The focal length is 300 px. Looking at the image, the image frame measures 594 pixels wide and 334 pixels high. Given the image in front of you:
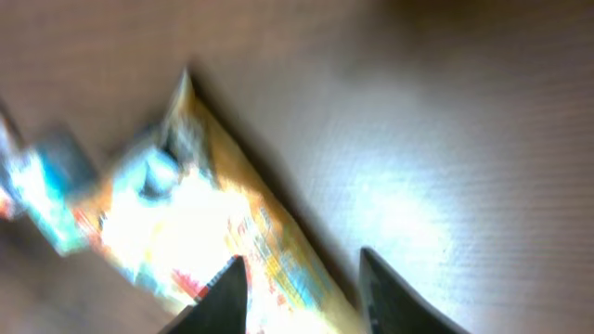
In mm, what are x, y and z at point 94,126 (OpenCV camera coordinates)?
(-141, -28, 211)

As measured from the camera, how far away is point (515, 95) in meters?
0.122

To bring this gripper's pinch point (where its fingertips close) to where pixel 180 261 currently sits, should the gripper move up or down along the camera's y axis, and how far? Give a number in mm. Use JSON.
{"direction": "down", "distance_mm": 26}

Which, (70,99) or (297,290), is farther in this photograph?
(70,99)

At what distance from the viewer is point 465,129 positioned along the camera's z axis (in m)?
0.134

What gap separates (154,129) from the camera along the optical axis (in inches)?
7.61

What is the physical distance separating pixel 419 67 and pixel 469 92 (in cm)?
2.3

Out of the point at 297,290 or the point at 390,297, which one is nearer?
the point at 390,297

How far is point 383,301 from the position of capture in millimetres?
67

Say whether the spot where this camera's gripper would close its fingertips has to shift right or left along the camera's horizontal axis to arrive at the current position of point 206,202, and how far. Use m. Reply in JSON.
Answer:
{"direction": "left", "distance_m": 0.049}

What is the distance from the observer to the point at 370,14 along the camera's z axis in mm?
126

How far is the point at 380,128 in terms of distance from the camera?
146 mm

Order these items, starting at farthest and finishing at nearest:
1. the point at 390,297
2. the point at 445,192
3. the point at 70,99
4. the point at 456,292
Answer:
the point at 70,99, the point at 456,292, the point at 445,192, the point at 390,297

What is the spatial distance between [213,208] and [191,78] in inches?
2.92

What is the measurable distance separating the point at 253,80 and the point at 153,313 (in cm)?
27.3

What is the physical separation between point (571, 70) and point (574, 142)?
30mm

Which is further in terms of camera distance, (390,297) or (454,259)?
(454,259)

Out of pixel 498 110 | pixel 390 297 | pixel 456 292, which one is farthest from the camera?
pixel 456 292

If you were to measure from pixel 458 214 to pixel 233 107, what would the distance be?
0.132 metres

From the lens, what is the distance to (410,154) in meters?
0.147

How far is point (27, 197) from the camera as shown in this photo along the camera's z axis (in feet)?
0.748

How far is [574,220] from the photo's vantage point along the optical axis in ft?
0.444

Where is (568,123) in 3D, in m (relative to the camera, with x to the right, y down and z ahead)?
(0.111, -0.017, 0.120)

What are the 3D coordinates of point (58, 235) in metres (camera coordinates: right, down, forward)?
(-0.191, 0.056, 0.241)

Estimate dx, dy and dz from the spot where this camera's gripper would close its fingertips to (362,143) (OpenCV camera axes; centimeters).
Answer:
(3.5, -4.6, 5.8)

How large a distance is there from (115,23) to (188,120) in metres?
0.071

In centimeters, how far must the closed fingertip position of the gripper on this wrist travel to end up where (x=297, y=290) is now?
9.3
